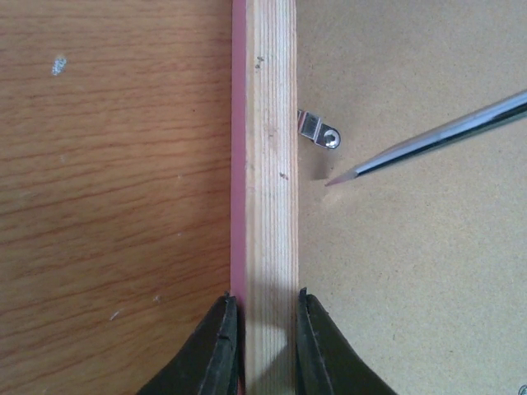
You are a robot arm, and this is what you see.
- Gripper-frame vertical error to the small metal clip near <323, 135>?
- The gripper should go 4.6 centimetres up.
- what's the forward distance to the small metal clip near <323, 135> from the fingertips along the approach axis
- 3.4 centimetres or so.
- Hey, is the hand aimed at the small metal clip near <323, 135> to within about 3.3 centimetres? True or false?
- false
